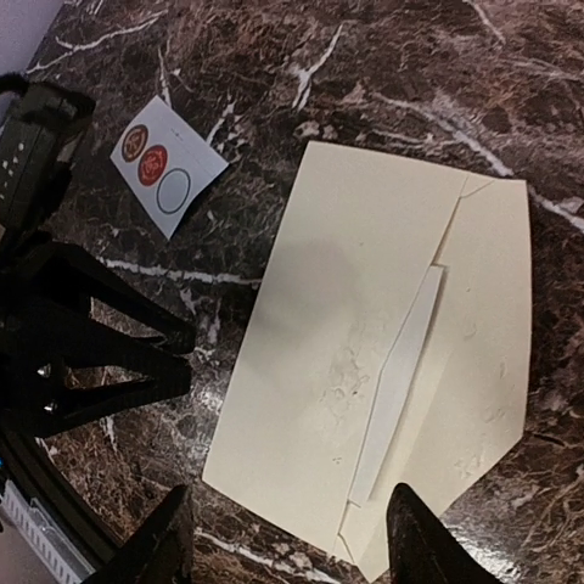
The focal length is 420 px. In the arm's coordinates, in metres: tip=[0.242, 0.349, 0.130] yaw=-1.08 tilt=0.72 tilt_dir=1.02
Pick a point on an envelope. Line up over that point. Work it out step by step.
Envelope: at (380, 377)
Where the gripper would land: (385, 428)
Gap right in the picture ≈ -0.002 m
Gap up in the picture ≈ 0.025 m
Picture right, in the arm's axes = (cos(yaw), sin(yaw)) = (cos(-1.08), sin(-1.08)) = (0.471, -0.882)
Picture up, in the arm's axes = (-sin(yaw), cos(yaw)) = (0.882, 0.471)
Move = gap right × picture right + gap up × picture up = -0.002 × (0.471, -0.882) + 0.025 × (0.882, 0.471) = (0.021, 0.014) m
Target = tip + move = (0.242, 0.349) + (0.021, 0.014) = (0.263, 0.363) m
Length of the move = √(0.021² + 0.014²) = 0.025 m
Lined up before the move (within 0.02 m)? 0.025 ≥ 0.02, so no
